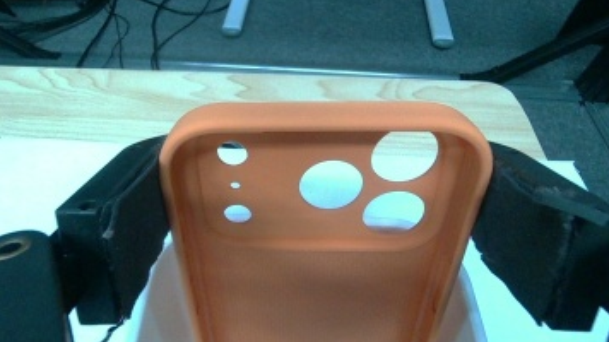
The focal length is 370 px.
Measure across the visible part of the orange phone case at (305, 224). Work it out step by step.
Actual size ~ 7.1 cm
Endpoints: (171, 224), (473, 224)
Size in pixels = 473 - 171 = 302 px
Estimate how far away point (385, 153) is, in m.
0.262
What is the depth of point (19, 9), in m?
1.384
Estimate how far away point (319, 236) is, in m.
0.099
